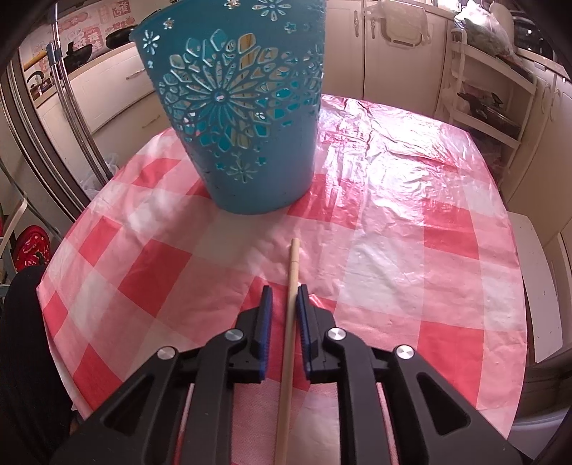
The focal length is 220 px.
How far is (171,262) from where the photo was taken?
0.502 ft

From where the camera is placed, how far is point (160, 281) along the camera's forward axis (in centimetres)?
14.3

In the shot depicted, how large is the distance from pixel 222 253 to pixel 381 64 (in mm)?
1058

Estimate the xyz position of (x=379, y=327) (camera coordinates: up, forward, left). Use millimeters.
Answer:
(-50, 111, -54)

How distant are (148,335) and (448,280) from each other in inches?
8.17

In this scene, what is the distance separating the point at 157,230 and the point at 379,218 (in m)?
0.19

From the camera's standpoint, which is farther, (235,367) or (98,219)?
(98,219)

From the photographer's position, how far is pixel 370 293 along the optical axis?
4.90 inches

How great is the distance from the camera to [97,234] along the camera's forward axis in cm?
18.3

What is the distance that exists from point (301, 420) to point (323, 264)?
9.6cm

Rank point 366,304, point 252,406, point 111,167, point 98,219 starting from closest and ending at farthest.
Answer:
1. point 252,406
2. point 366,304
3. point 98,219
4. point 111,167

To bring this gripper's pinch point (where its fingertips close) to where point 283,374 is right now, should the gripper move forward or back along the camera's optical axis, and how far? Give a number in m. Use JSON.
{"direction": "back", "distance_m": 0.030}

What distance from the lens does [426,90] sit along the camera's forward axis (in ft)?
2.18

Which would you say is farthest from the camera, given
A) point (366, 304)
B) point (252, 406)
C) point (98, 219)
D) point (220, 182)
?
point (98, 219)

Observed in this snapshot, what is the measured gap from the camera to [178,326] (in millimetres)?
122

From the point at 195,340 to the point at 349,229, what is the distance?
0.13m

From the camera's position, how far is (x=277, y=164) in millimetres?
138

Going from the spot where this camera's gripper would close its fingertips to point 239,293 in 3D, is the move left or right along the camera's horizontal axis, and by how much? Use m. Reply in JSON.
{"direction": "left", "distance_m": 0.030}

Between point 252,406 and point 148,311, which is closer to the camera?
point 252,406

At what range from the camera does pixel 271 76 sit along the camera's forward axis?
88 millimetres

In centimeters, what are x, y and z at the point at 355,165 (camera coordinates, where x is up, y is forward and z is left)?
(7.2, 19.8, -6.8)

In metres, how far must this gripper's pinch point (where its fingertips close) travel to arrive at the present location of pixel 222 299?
0.04

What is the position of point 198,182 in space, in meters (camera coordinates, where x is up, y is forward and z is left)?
(0.058, 0.209, 0.089)

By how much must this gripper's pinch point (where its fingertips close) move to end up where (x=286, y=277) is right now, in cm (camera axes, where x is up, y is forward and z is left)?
(1.3, 0.8, 0.1)

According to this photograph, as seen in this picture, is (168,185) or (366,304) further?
(168,185)

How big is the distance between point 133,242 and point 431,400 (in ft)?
0.76

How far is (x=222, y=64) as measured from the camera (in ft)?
0.25
